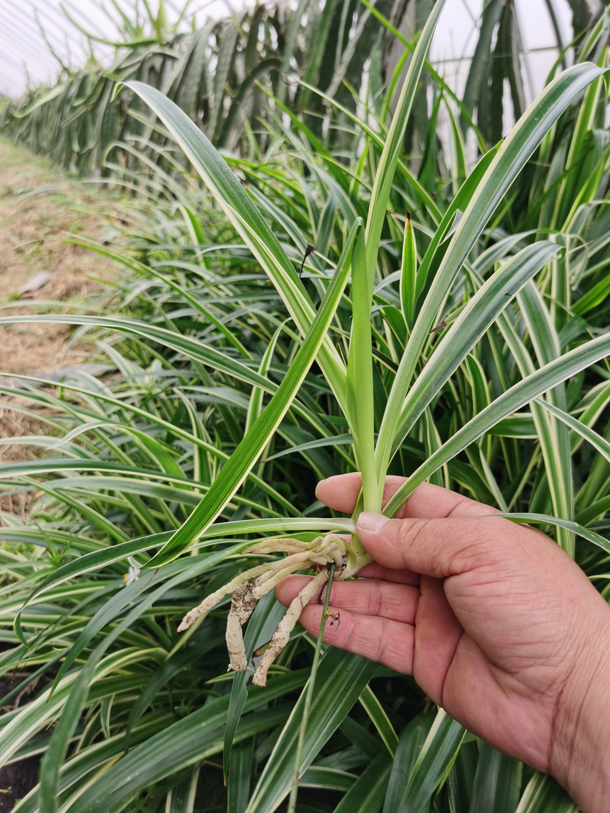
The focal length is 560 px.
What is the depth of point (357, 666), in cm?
29.7
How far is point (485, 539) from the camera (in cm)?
26.6
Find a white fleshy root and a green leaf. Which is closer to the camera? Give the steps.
White fleshy root: at (266, 584), depth ≈ 24.2 cm
Green leaf: at (262, 423), depth ≈ 21.3 cm
Comparison: 21.3 < 24.2
Closer: green leaf
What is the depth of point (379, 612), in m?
0.327
